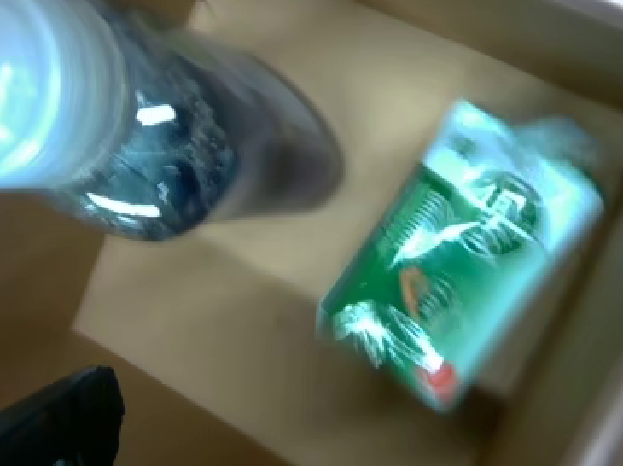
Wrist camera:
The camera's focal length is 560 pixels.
> After a 1.7 cm push forward along its pointing axis, is the end effector still shy of the bottle @ (x=67, y=103)?
yes
> Operator check: the bottle @ (x=67, y=103) left or right of TCP?
left
> fingertips to the container @ (x=52, y=287), forward component along the gripper's axis only in centimeters?
11.7 cm
